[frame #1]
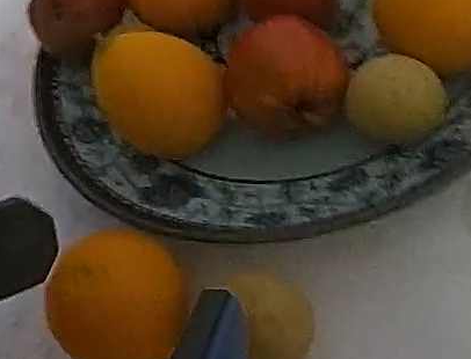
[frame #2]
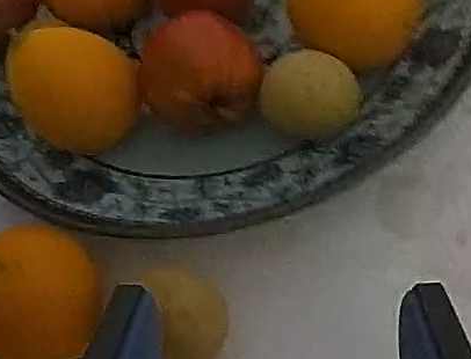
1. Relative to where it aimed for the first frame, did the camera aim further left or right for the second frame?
right
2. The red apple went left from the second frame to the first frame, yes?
no
